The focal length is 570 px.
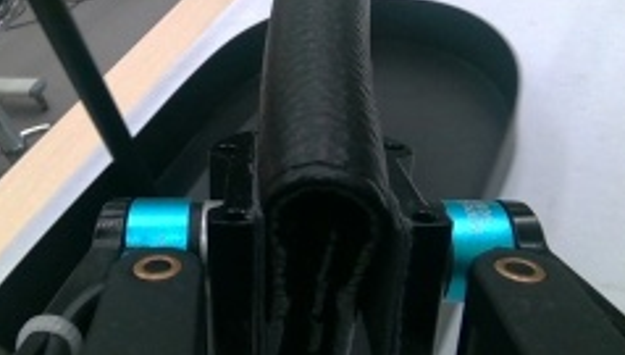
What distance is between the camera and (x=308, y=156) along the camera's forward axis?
3.33 inches

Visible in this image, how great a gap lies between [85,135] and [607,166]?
0.284 m

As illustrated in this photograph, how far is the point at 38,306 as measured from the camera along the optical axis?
22.3cm

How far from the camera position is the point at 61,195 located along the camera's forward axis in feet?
1.015

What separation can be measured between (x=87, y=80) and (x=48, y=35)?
0.071ft

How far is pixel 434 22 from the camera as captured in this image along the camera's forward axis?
11.58 inches

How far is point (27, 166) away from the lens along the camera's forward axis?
33.9cm

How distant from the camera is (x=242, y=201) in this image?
87mm

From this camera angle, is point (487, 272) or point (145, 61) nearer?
point (487, 272)

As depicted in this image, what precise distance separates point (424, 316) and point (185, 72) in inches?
11.60

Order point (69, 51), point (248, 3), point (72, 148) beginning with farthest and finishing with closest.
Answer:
point (248, 3), point (72, 148), point (69, 51)

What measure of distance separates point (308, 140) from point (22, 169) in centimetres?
31.0

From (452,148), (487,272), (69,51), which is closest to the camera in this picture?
(487,272)

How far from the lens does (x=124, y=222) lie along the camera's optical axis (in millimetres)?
87

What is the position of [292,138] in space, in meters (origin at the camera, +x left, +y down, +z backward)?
(0.003, -0.006, -0.088)

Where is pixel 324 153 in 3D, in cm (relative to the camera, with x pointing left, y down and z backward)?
(-0.1, -0.3, -8.5)

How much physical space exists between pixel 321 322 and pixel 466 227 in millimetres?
27

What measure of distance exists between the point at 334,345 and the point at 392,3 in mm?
241

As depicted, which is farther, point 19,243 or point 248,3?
point 248,3

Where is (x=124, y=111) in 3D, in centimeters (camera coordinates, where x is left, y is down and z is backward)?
(11.8, -4.1, -34.6)

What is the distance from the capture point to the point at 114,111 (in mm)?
224

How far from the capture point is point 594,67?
0.920 ft
